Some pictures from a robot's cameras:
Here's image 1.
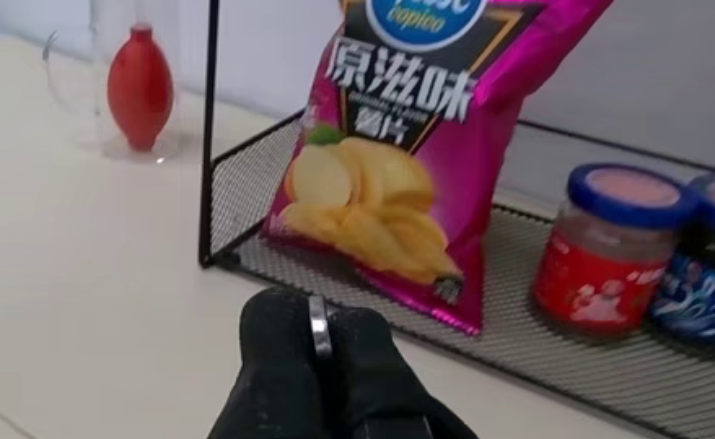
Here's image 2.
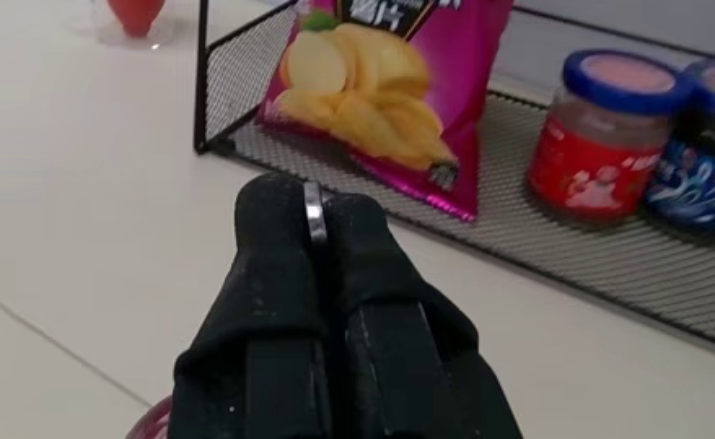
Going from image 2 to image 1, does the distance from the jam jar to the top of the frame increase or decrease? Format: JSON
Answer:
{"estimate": "increase"}
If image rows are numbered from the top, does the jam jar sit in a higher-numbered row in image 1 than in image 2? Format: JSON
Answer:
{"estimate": "yes"}
